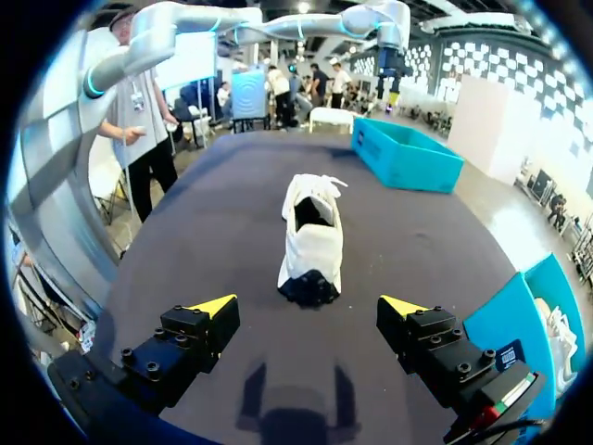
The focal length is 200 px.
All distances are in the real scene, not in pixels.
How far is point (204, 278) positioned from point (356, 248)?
10.54 inches

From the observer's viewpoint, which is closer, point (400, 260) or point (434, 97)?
point (400, 260)

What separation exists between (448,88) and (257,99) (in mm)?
5947

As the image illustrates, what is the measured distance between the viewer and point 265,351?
0.204 m

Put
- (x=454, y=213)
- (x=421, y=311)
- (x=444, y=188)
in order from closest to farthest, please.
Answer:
(x=421, y=311)
(x=454, y=213)
(x=444, y=188)

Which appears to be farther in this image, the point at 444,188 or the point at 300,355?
the point at 444,188

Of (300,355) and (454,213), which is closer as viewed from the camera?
(300,355)

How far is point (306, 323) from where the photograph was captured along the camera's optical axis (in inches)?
9.40

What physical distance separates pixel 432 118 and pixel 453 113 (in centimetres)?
83.1

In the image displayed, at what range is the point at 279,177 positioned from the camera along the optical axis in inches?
20.95

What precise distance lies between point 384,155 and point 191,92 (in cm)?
451.0

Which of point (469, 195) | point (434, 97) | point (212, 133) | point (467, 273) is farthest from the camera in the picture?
point (434, 97)

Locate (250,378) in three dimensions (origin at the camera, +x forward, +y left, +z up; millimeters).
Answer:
(174, 70, -180)

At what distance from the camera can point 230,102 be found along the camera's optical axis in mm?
3394

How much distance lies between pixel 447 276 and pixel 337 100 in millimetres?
4548

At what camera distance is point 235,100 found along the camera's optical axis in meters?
2.562

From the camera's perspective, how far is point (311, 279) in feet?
0.713

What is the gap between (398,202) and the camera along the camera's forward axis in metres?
0.476

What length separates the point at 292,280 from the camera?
9.64 inches

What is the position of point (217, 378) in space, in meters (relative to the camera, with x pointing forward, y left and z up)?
(0.165, 0.112, -0.184)

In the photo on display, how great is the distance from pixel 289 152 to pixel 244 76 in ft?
9.291

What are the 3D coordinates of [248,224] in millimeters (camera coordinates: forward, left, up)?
(377, 121, 6)

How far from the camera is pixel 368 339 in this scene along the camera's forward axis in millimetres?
222
